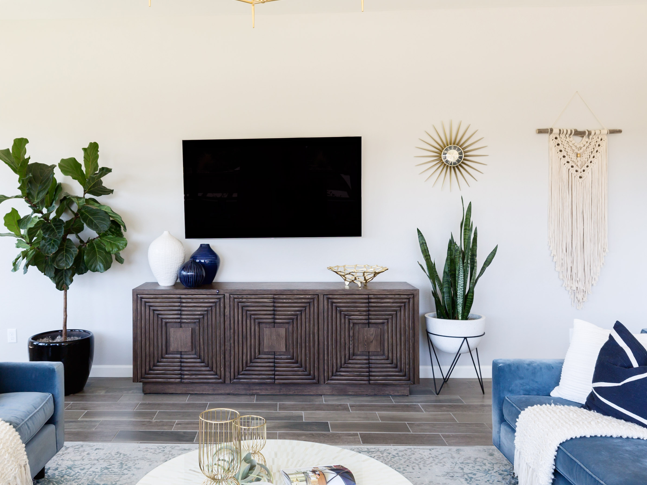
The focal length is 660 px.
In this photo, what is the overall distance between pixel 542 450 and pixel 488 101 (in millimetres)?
3162

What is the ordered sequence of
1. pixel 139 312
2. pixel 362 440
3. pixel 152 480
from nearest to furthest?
pixel 152 480 < pixel 362 440 < pixel 139 312

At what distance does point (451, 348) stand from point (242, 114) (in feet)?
7.59

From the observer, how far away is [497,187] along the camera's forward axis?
16.8 feet

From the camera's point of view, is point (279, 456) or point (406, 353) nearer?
point (279, 456)

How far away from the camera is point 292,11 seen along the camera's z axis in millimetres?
4981

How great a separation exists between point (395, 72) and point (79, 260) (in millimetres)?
2702

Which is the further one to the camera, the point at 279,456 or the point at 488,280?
the point at 488,280

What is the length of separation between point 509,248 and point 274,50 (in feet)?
7.53

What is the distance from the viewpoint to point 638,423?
2.60m

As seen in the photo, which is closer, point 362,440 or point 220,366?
point 362,440

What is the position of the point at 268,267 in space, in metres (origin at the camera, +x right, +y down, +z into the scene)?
(-0.43, 0.20, 5.04)

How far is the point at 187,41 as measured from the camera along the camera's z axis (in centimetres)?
501

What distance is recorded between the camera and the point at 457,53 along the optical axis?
5.10m

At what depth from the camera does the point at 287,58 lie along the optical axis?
5040 mm

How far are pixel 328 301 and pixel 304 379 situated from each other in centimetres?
57

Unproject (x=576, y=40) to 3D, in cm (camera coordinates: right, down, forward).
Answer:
(183, -146, 515)

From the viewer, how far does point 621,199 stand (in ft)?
16.9

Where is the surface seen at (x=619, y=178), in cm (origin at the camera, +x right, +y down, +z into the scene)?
(217, -46, 516)

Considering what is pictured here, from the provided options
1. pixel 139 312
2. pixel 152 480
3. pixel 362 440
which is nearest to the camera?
pixel 152 480

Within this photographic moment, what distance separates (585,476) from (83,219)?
3571 mm

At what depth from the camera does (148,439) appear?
3.56 m

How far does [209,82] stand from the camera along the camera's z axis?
5.02m
